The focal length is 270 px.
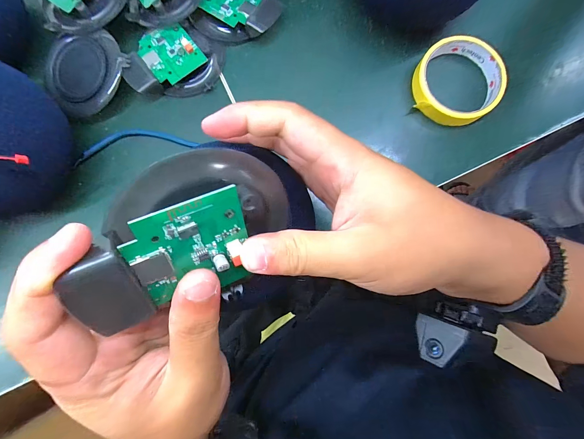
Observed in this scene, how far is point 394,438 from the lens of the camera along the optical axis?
0.691 feet

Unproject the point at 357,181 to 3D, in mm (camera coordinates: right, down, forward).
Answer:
(33, -19, 138)

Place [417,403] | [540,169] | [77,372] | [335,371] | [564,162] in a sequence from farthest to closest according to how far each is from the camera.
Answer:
[540,169], [564,162], [335,371], [417,403], [77,372]

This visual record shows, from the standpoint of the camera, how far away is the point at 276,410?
27.1 cm

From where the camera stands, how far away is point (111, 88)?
0.273 metres

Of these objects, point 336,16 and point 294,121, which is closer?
point 294,121

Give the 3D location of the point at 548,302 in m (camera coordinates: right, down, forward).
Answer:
(0.151, 0.049, 0.162)

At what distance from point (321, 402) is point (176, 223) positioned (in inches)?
9.14

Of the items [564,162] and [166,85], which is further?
[564,162]

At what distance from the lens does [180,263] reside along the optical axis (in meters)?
0.132

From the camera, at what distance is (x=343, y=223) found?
0.486ft

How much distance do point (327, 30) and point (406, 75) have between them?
0.098m

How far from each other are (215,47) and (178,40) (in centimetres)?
3.7

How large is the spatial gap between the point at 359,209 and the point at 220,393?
0.421ft

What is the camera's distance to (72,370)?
116 mm

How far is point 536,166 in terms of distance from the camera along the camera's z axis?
1.632 feet

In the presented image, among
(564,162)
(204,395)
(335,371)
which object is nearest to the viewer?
(204,395)

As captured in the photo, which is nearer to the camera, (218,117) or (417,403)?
(218,117)

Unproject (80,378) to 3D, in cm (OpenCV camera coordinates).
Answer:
(-9.2, 6.9, 11.9)

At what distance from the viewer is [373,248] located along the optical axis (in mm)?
135

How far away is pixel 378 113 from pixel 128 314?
282 mm

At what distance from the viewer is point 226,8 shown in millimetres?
280

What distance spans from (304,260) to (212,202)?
0.177ft
